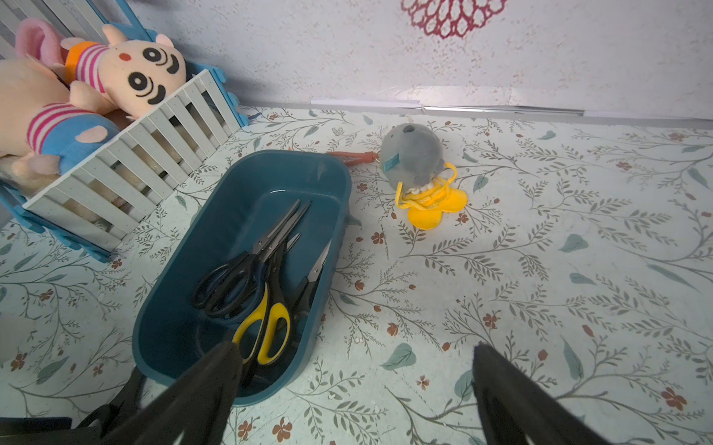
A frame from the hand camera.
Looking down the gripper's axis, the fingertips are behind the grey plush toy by 9.1 inches.
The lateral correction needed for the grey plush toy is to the right.
